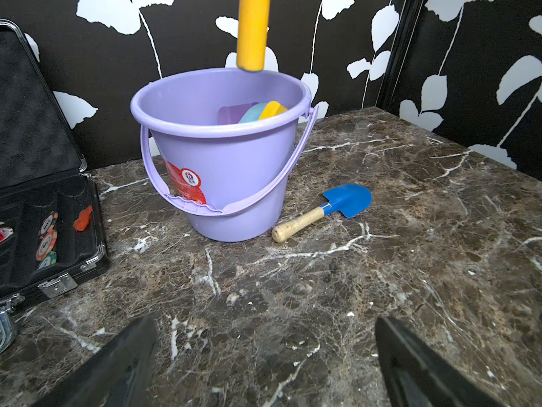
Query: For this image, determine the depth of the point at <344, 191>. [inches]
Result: 16.0 in.
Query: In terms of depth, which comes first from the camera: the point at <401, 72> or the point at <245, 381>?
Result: The point at <245, 381>.
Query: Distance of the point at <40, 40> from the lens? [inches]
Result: 13.8 in.
